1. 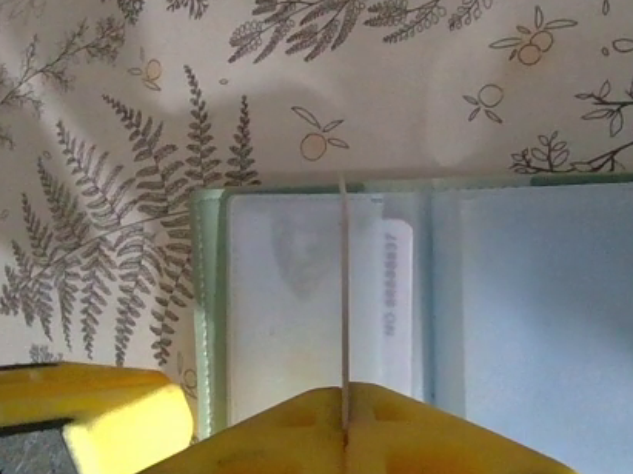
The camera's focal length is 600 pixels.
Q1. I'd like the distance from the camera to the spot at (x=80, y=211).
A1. 0.231 m

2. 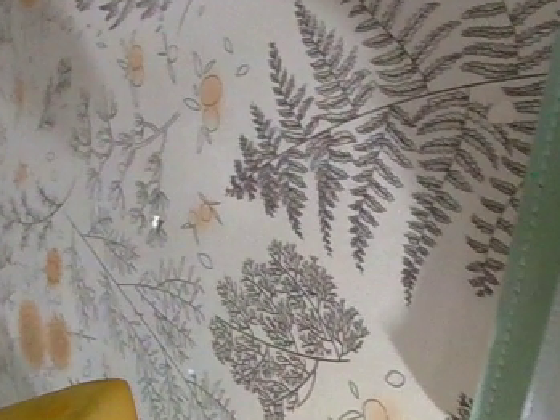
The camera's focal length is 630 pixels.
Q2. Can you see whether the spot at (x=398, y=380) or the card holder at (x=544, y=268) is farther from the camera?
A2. The spot at (x=398, y=380)

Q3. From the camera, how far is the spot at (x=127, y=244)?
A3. 0.278 m

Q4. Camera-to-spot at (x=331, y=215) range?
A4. 0.181 m

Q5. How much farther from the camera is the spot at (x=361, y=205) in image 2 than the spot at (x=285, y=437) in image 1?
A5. 0.094 m

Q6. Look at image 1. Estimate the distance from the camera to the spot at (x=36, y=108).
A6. 0.246 m

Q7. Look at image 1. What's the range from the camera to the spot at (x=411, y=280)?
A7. 0.141 m

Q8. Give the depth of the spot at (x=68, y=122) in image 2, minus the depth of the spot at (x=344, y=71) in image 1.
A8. 0.158 m

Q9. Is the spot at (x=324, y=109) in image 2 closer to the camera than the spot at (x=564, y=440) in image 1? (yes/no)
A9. No

